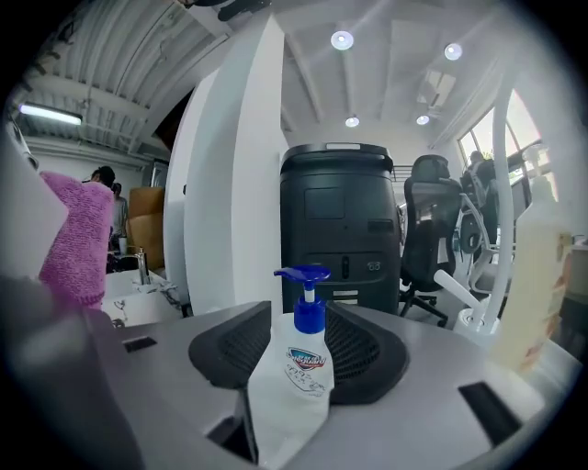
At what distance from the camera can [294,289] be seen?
0.54 metres

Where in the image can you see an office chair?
(431, 229)

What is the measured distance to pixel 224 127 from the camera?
29.7 cm

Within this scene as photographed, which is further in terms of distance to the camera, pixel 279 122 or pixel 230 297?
pixel 279 122

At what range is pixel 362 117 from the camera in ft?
13.96

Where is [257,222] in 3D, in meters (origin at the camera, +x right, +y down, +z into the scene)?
(-0.102, -0.030, 0.373)

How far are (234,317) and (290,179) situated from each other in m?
0.56

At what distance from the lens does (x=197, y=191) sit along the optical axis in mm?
329

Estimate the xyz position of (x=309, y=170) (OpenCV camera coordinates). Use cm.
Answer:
(5.8, -25.8, 53.4)

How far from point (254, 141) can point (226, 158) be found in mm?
110

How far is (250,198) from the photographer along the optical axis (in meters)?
0.34

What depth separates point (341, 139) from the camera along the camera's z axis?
4678mm

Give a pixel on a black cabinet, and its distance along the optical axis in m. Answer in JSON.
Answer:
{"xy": [341, 220], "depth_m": 0.514}

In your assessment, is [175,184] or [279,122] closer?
[279,122]

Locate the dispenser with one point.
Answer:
[299,373]

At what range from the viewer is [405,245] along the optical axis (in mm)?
725

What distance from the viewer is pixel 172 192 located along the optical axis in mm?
852

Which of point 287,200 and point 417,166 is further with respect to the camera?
point 417,166

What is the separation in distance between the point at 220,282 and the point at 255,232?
154 mm

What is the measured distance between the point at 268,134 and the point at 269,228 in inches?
12.93
